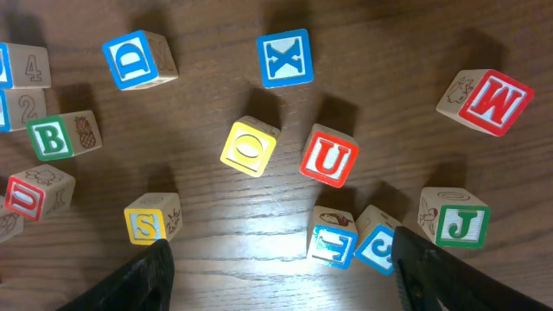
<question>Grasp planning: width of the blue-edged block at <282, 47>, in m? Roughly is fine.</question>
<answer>0.03 m</answer>
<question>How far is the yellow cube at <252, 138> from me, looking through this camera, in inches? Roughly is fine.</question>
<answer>7 in</answer>
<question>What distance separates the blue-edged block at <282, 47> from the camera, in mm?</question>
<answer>162 mm</answer>
